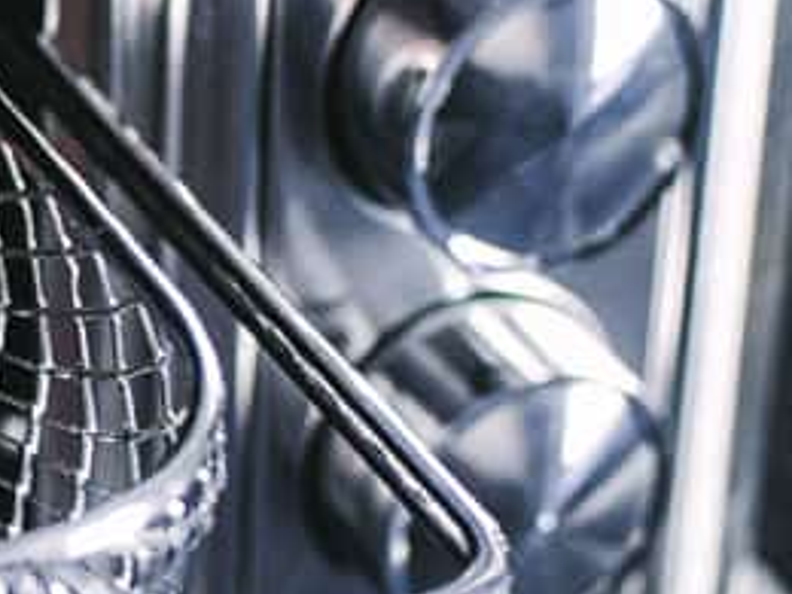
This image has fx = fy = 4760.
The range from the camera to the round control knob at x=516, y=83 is 22.1 in.
